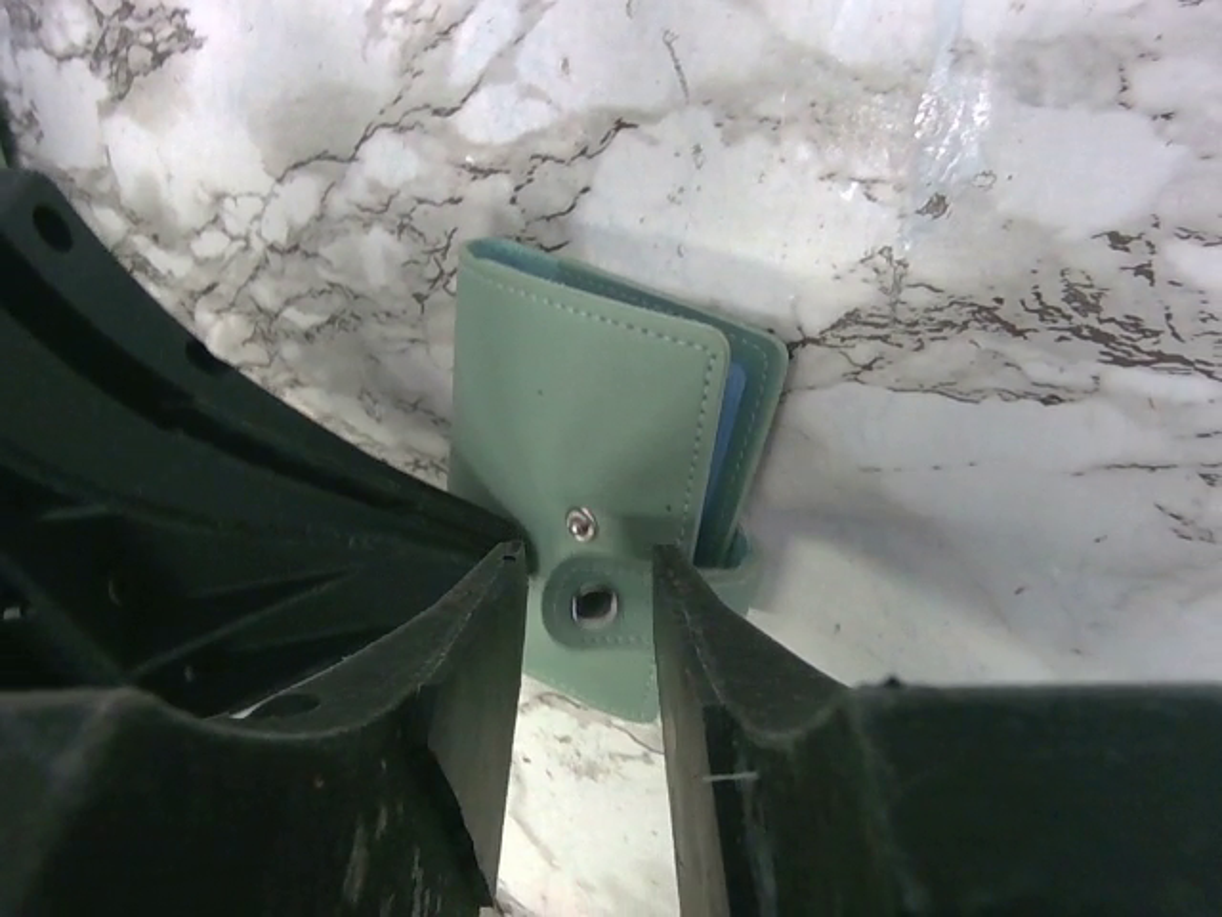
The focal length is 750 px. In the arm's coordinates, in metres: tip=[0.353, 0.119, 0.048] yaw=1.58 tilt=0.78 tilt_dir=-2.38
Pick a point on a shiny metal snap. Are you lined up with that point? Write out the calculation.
Shiny metal snap: at (583, 526)
Spot straight below the gripper: (631, 534)
Error right in the picture ≈ -0.013 m
Error up in the picture ≈ -0.001 m
Picture right, in the arm's axes = (cos(yaw), sin(yaw)) = (cos(1.58), sin(1.58)) = (-0.009, 1.000)
Picture up, in the arm's axes = (-sin(yaw), cos(yaw)) = (-1.000, -0.009)
Move = error right × picture right + error up × picture up = -0.013 × (-0.009, 1.000) + (-0.001) × (-1.000, -0.009) = (0.001, -0.013) m
New position = tip + move = (0.353, 0.119) + (0.001, -0.013) = (0.354, 0.106) m
Length of the move = √(0.001² + (-0.013)²) = 0.013 m
Lined up (within 0.02 m)? 0.013 < 0.02, so yes
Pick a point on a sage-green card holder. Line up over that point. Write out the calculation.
Sage-green card holder: at (617, 405)
Spot straight below the gripper: (631, 534)
Error right in the picture ≈ -0.001 m
Error up in the picture ≈ 0.028 m
Picture right, in the arm's axes = (cos(yaw), sin(yaw)) = (cos(1.58), sin(1.58)) = (-0.009, 1.000)
Picture up, in the arm's axes = (-sin(yaw), cos(yaw)) = (-1.000, -0.009)
Move = error right × picture right + error up × picture up = -0.001 × (-0.009, 1.000) + 0.028 × (-1.000, -0.009) = (-0.028, -0.001) m
New position = tip + move = (0.353, 0.119) + (-0.028, -0.001) = (0.325, 0.118) m
Length of the move = √((-0.028)² + (-0.001)²) = 0.028 m
Lined up before moving (within 0.02 m)? 0.028 ≥ 0.02, so no
